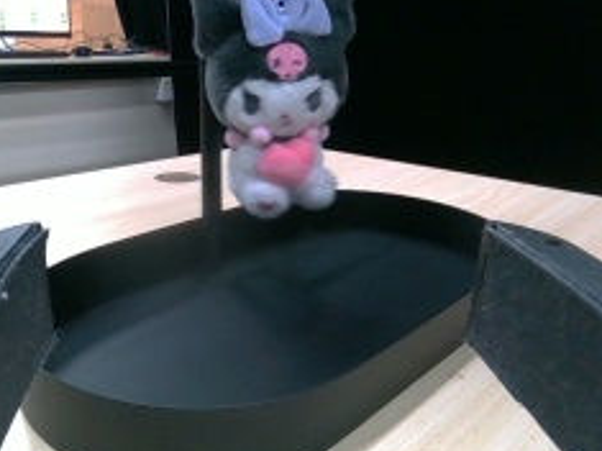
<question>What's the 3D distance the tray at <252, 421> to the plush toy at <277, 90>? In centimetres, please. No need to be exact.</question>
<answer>about 16 centimetres</answer>
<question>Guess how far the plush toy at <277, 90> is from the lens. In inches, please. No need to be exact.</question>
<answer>about 11 inches</answer>
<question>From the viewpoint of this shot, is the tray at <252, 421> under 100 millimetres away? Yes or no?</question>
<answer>no</answer>
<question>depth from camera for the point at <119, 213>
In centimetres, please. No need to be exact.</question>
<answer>about 45 centimetres</answer>
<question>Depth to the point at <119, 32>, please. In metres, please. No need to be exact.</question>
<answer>about 1.76 metres</answer>
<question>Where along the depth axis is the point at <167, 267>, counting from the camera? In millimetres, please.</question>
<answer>about 317 millimetres</answer>
